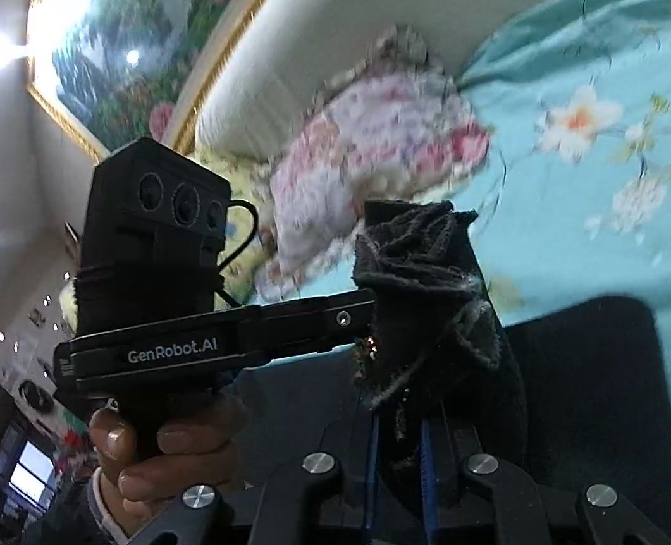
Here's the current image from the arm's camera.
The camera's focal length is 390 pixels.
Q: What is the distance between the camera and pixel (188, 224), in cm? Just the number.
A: 18.0
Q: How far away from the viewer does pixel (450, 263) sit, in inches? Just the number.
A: 4.7
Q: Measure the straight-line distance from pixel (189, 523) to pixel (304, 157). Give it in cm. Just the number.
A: 63.0
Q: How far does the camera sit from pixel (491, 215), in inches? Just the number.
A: 13.8
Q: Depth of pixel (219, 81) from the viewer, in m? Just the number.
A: 0.770
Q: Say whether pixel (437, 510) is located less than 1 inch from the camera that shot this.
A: No.
